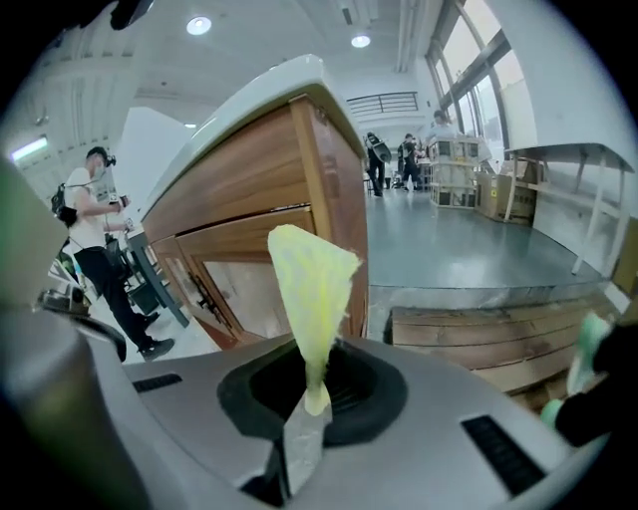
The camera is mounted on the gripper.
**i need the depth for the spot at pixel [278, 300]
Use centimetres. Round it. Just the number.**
18

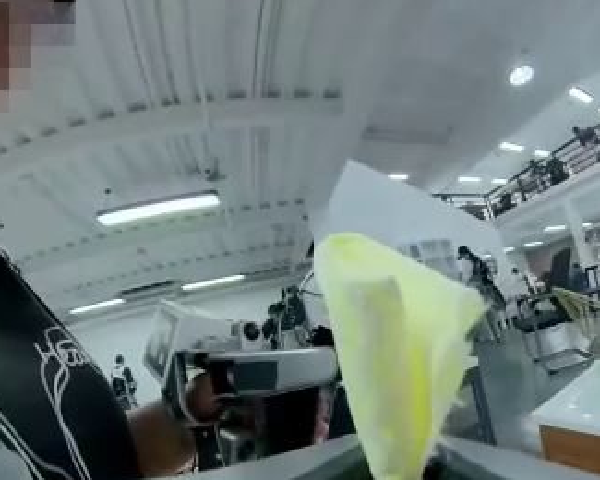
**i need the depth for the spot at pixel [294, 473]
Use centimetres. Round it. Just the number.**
6

